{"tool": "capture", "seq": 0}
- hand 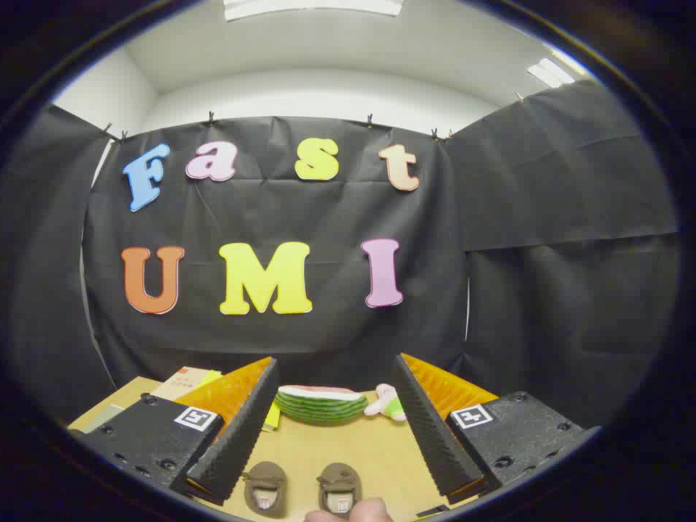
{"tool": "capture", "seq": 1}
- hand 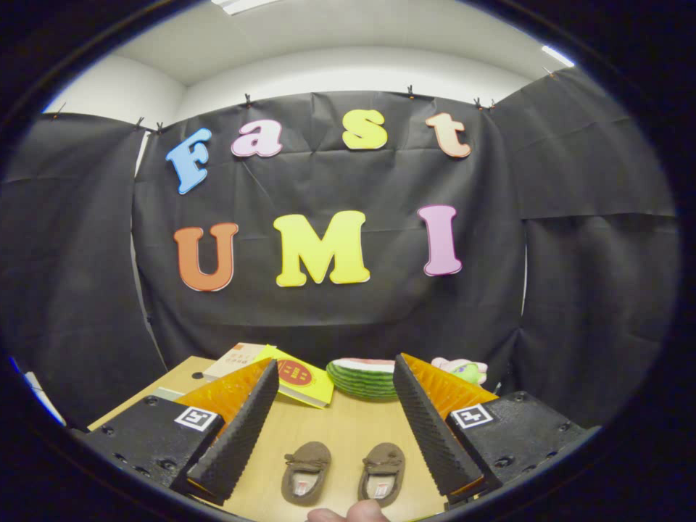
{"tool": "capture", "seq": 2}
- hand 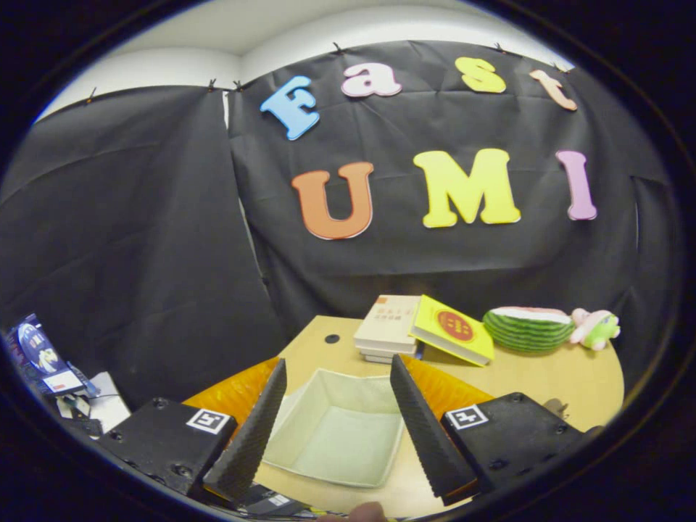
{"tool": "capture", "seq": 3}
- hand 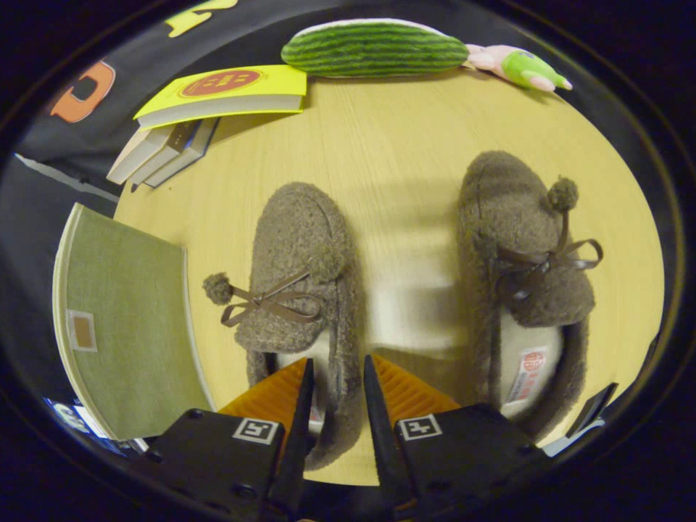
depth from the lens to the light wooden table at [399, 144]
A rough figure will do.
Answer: approx. 23 centimetres
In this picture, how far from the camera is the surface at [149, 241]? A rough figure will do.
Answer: approx. 20 centimetres
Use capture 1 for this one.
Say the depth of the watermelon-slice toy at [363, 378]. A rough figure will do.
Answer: approx. 58 centimetres
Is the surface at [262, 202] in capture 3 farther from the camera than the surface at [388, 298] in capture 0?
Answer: no
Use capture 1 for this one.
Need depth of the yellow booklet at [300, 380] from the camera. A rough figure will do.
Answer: approx. 62 centimetres
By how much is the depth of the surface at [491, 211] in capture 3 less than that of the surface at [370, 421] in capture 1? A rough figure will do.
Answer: 38 centimetres
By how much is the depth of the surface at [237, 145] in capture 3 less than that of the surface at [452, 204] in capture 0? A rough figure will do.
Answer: 78 centimetres
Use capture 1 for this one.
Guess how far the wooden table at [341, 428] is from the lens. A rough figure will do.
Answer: approx. 48 centimetres
